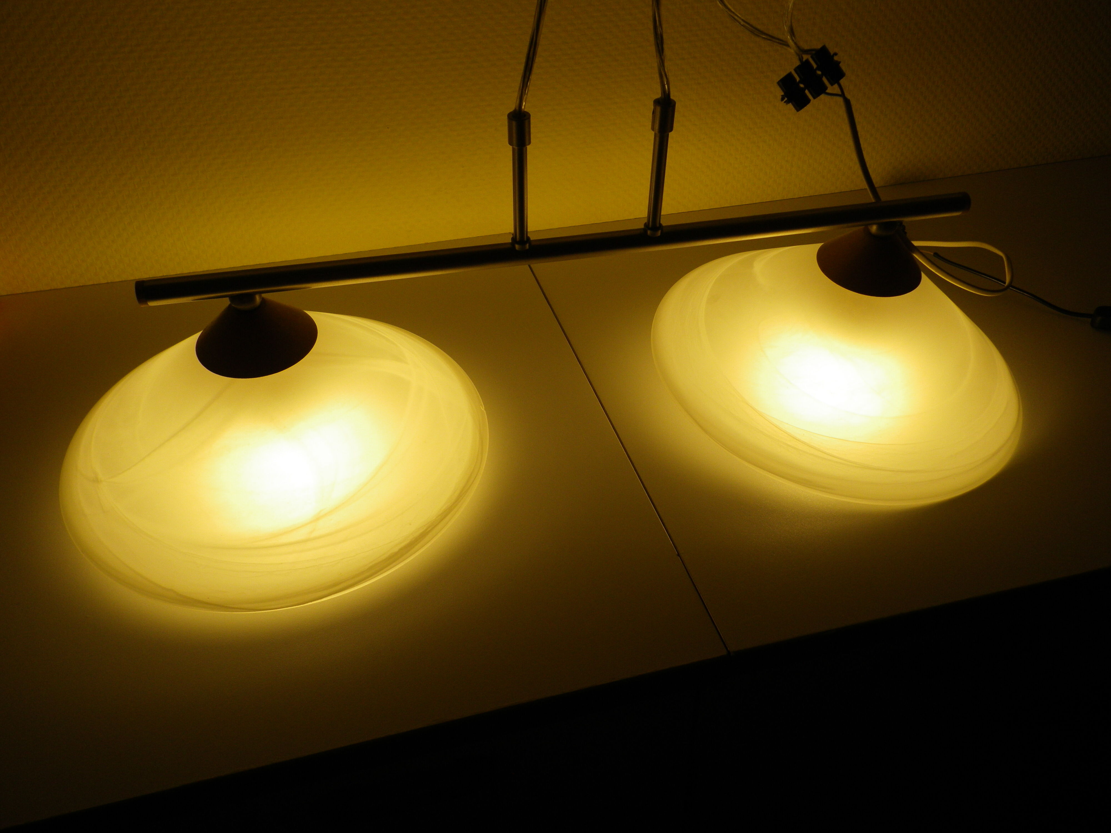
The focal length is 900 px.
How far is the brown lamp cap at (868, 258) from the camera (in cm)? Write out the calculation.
Opposite edges: (817, 251), (921, 274)
Physical size ≈ 8.1 cm
Size in the image = √((921 − 817)² + (274 − 251)²) = 107 px
Distance from the camera = focal length × physical size / size in the image = 900 × 8.1 / 107 = 68.1 cm
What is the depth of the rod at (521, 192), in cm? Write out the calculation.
Opposite edges: (520, 147), (520, 249)
Physical size ≈ 6.7 cm
Size in the image = 249 − 147 = 102 px
Distance from the camera = focal length × physical size / size in the image = 900 × 6.7 / 102 = 59.1 cm
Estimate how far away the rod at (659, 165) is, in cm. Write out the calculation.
Opposite edges: (665, 97), (651, 236)
Physical size ≈ 9.3 cm
Size in the image = √((665 − 651)² + (236 − 97)²) = 140 px
Distance from the camera = focal length × physical size / size in the image = 900 × 9.3 / 140 = 59.8 cm
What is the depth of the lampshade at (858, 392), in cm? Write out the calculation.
Opposite edges: (654, 320), (1020, 429)
Physical size ≈ 30.9 cm
Size in the image = √((1020 − 654)² + (429 − 320)²) = 382 px
Distance from the camera = focal length × physical size / size in the image = 900 × 30.9 / 382 = 72.8 cm
